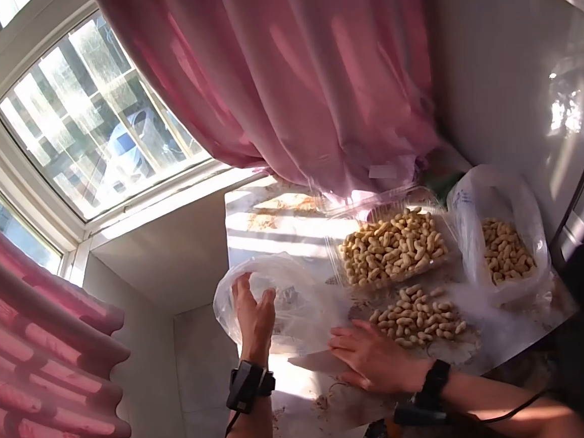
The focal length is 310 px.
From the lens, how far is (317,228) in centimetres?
65.8

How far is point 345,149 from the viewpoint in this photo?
698 millimetres

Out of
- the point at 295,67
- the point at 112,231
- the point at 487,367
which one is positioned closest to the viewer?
the point at 487,367

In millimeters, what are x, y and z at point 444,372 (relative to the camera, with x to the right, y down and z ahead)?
(193, 204, 330)

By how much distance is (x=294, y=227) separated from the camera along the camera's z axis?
678mm

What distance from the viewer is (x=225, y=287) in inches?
20.08

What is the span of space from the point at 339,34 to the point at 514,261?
0.553 m

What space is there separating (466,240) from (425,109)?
0.384m

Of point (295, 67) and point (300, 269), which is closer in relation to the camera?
point (300, 269)

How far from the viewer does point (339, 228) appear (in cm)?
63.8

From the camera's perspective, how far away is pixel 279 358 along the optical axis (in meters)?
0.500

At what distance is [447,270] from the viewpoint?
494 millimetres

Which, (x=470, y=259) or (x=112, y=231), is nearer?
(x=470, y=259)

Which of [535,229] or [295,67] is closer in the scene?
[535,229]

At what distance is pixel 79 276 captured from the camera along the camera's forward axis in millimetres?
845

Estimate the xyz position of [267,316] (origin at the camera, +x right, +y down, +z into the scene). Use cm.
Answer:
(-3.8, 14.3, 43.4)

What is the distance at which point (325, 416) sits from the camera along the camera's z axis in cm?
41.1

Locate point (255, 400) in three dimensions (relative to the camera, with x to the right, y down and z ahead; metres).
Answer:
(-0.052, 0.232, 0.345)

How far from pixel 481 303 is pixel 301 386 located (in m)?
0.332

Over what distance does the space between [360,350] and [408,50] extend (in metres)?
0.592

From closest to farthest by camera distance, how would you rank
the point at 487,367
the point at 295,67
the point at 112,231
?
the point at 487,367 < the point at 295,67 < the point at 112,231

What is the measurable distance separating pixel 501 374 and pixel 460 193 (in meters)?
0.361

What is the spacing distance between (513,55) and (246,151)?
0.747 m
